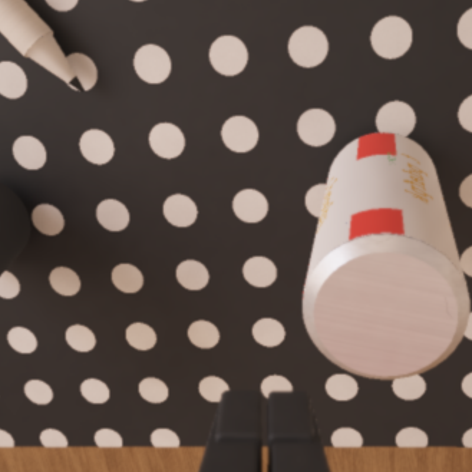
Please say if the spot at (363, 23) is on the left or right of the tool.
right

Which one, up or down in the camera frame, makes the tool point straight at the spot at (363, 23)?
up

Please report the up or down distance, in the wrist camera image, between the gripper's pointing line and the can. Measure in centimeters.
1 cm up

